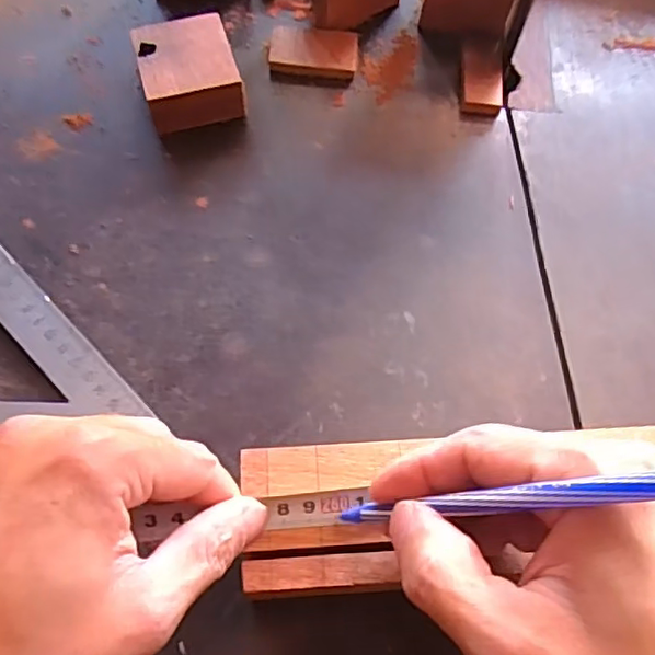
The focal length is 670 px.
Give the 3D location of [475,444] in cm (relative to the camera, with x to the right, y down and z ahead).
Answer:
(4.8, 3.7, 21.5)

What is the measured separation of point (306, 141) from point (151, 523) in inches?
9.71

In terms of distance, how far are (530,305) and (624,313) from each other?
0.167 ft

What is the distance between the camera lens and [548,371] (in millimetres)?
350

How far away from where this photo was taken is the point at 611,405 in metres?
0.343

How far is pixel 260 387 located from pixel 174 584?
0.139 m

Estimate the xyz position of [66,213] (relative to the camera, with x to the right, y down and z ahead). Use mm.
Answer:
(-147, -65, 378)

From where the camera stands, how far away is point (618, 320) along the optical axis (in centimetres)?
36.2

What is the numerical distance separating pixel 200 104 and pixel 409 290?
0.164 metres

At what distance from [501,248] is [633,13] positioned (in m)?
0.223

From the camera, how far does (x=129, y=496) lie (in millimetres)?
211

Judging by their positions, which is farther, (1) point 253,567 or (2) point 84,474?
(1) point 253,567

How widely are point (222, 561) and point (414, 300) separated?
184 millimetres

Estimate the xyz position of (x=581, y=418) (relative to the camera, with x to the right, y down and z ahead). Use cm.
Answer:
(12.9, 4.6, 34.1)

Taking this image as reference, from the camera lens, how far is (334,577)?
0.252 meters

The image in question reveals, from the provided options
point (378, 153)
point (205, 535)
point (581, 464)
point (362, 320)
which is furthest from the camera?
point (378, 153)

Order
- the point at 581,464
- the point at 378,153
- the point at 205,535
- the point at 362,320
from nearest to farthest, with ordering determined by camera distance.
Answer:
the point at 581,464 < the point at 205,535 < the point at 362,320 < the point at 378,153

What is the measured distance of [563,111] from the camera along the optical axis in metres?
0.423

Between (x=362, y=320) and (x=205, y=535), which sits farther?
(x=362, y=320)

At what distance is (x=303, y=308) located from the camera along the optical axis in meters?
0.360

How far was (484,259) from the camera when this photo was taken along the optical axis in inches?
14.80

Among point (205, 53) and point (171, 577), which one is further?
point (205, 53)

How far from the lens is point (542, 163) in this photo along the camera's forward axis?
40.5 cm
